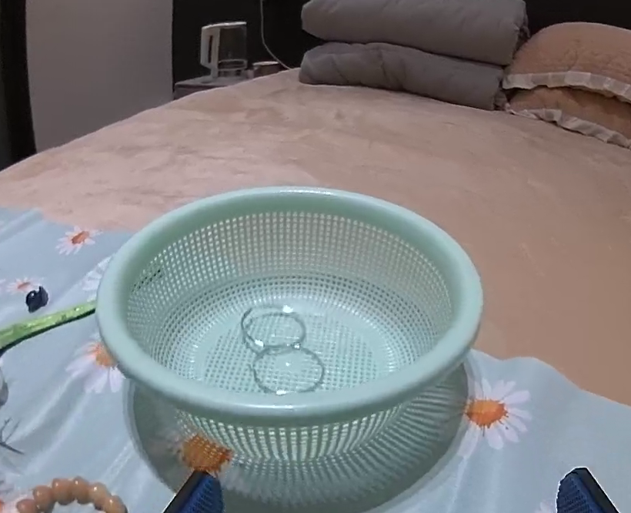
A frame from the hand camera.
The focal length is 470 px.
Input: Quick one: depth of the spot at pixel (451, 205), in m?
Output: 0.525 metres
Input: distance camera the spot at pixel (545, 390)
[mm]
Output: 252 millimetres
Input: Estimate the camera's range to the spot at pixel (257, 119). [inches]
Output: 35.6 inches
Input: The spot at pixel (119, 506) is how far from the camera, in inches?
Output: 7.9 inches
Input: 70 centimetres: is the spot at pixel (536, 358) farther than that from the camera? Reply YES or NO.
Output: NO
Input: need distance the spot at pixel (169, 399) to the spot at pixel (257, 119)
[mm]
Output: 800 millimetres
